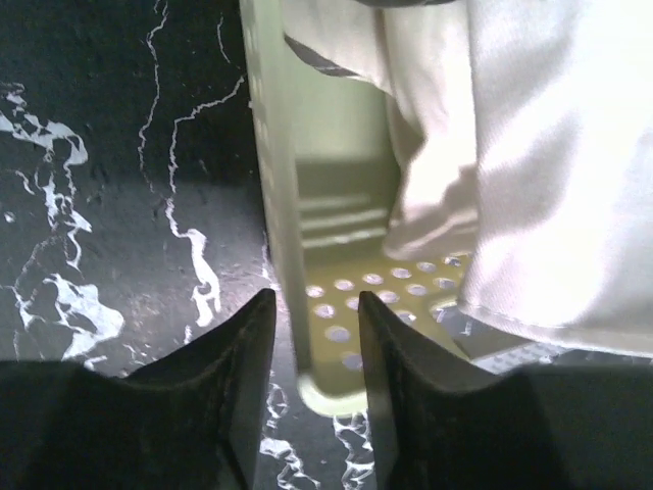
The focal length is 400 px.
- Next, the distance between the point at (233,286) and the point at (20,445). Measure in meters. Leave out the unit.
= 0.169
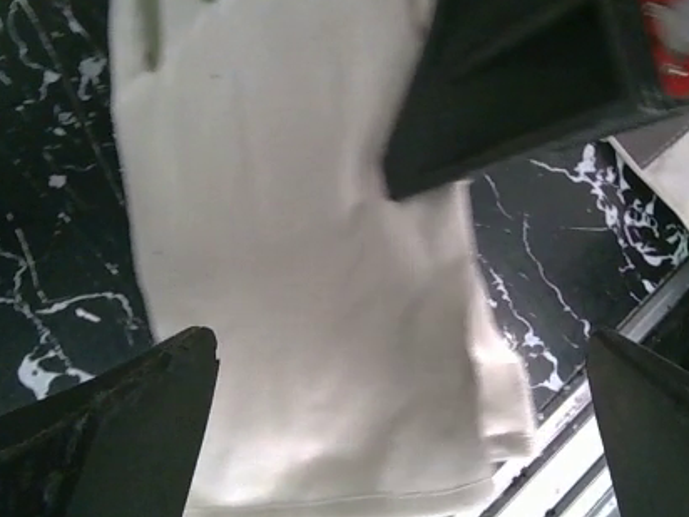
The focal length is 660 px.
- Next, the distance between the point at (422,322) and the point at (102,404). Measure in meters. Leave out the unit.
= 0.093
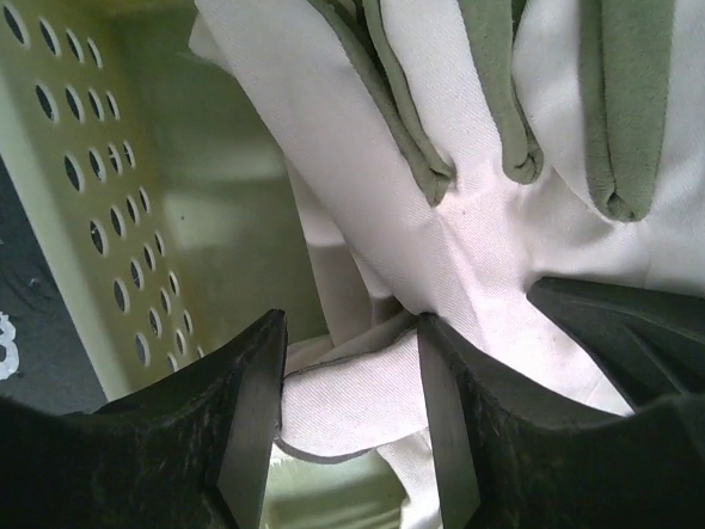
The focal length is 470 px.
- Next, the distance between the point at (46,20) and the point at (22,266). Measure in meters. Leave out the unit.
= 0.093
